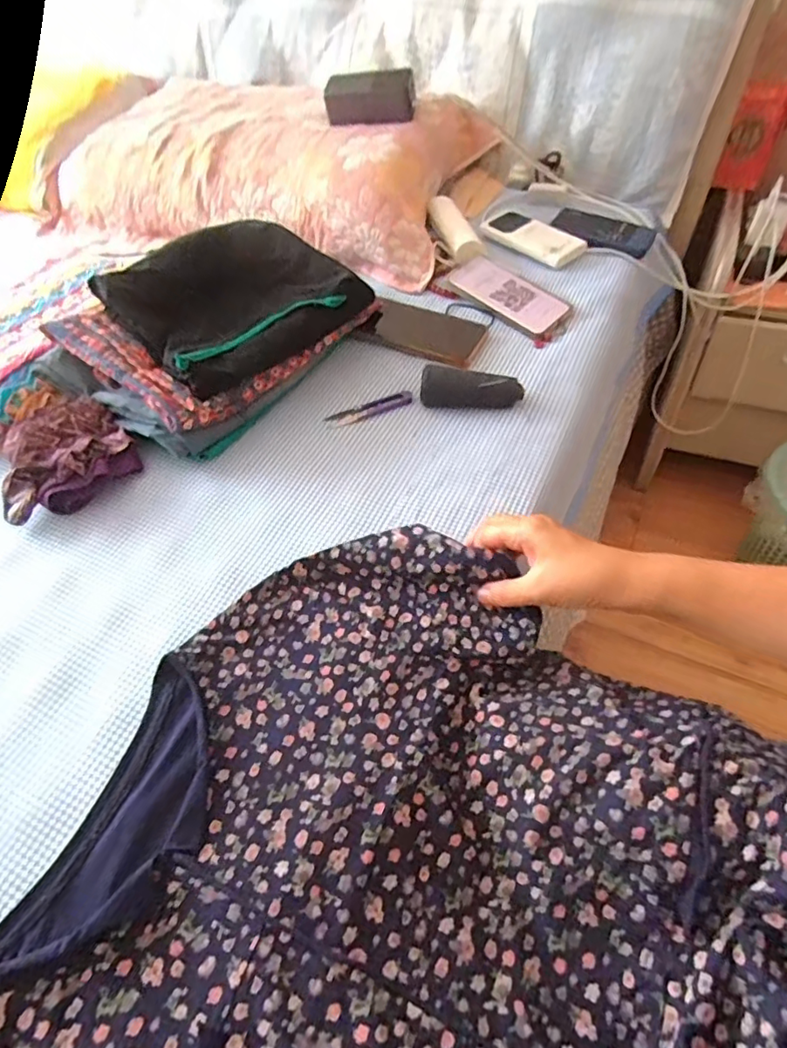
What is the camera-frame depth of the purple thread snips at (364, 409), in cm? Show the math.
Edge pixels: (326, 424), (412, 396)
Actual size parallel to the image plane ≈ 10.1 cm
Apparent size = sqrt((412 - 326)^2 + (424 - 396)^2) = 90 px
Focal length ≈ 550 px
Distance = focal length * actual size / apparent size = 550 * 10.1 / 90 = 61.7 cm
